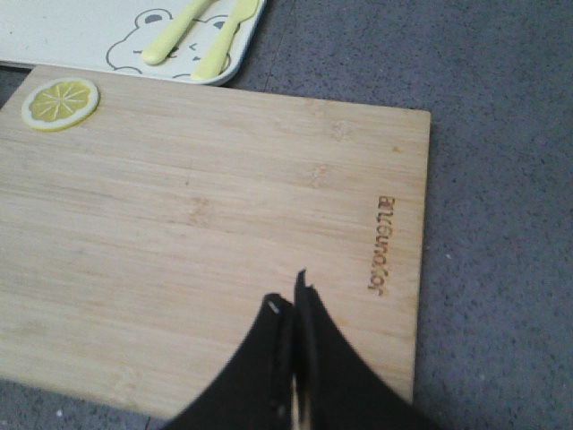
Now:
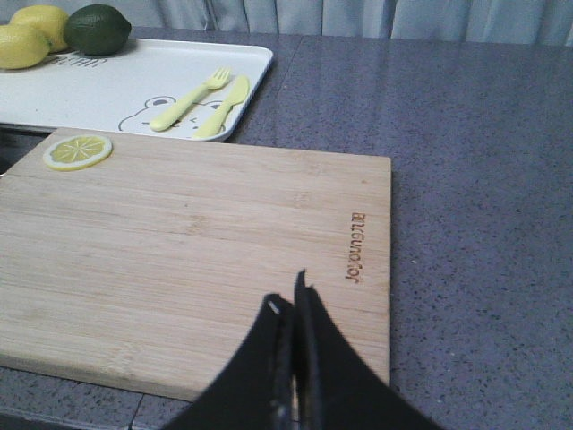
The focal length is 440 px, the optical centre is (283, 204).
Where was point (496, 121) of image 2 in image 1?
[564, 45]
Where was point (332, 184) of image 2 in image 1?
[357, 153]
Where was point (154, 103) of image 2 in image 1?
[146, 20]
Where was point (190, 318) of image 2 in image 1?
[194, 340]
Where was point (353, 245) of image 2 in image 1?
[378, 242]
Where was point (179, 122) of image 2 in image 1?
[177, 50]
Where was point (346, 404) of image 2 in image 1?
on the gripper
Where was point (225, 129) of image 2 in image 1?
[231, 62]
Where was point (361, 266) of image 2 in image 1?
[386, 272]
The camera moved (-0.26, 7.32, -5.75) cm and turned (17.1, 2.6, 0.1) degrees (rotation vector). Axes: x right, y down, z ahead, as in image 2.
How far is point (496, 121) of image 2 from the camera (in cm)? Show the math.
In image 1: (564, 45)
Lens distortion: small
With the camera's turn undone = (564, 45) rotated by (-17.1, -2.6, -0.1) degrees = (521, 185)
Shift in y = 185 - 121 = 64 px
Pixels from centre = 185 - 204 = -19 px
Depth = (focal length · move down - pixels from centre · move ahead) / shift = (440 · 7.32 - (-19) · (-5.75)) / 64 = (3220.8 - 109.25) / 64 = 3111.55 / 64 = 48.6 cm
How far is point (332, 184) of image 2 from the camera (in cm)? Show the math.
In image 1: (357, 153)
Lens distortion: small
With the camera's turn undone = (357, 153) rotated by (-17.1, -2.6, -0.1) degrees = (337, 285)
Shift in y = 285 - 184 = 101 px
Pixels from centre = 285 - 204 = 81 px
Depth = (focal length · move down - pixels from centre · move ahead) / shift = (440 · 7.32 - 81 · (-5.75)) / 101 = (3220.8 - (-465.75)) / 101 = 3686.55 / 101 = 36.5 cm
